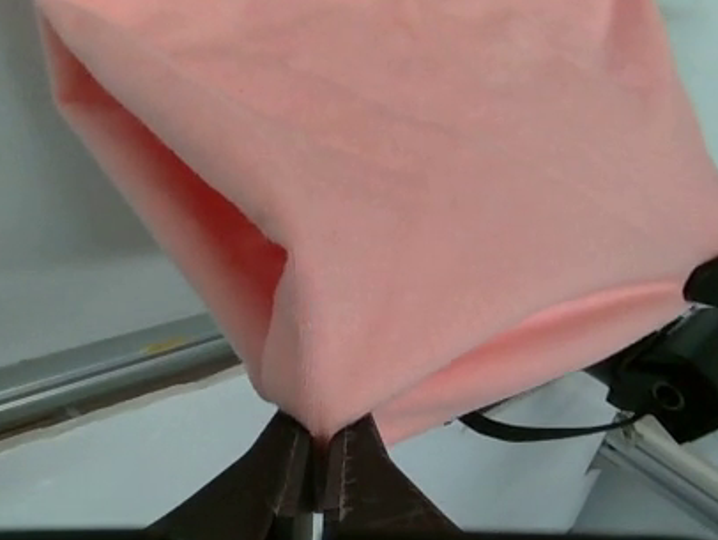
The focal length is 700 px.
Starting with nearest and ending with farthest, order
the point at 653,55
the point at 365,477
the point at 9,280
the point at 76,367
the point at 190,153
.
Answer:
the point at 365,477 < the point at 190,153 < the point at 9,280 < the point at 76,367 < the point at 653,55

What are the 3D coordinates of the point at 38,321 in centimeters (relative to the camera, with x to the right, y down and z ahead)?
(-11.3, 1.8, 24.1)

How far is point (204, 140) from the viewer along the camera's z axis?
0.16m

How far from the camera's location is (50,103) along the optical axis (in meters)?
0.21

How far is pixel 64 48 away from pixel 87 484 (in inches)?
7.49

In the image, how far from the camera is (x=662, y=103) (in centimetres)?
28.8

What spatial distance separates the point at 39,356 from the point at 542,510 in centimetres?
69.0

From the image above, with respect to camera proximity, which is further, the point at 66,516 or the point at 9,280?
the point at 66,516

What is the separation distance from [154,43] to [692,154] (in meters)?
0.21

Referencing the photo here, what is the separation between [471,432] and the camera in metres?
0.55

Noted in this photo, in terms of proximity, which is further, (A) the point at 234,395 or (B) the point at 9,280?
(A) the point at 234,395

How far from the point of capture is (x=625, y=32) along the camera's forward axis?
292 millimetres

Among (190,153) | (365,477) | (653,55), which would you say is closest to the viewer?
(365,477)

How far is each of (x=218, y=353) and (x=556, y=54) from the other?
0.19 meters

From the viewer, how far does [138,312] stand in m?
0.27

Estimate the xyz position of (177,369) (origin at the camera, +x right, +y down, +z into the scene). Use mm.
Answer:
(-78, 43, 297)

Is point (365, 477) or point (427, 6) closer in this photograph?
point (365, 477)

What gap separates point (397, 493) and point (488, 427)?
0.47 meters

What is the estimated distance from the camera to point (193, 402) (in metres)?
0.31

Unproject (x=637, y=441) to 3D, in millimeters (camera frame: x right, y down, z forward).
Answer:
(323, 199, 791)

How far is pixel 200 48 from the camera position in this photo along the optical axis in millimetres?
200

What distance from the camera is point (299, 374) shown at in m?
0.12
